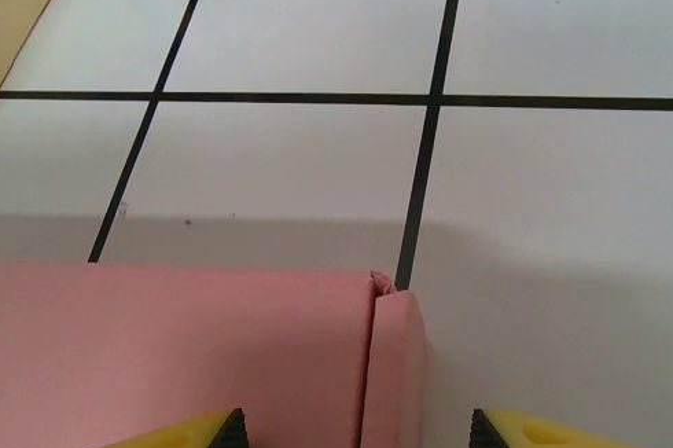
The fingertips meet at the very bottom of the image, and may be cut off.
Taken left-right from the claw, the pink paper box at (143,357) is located 5.0 cm to the left.
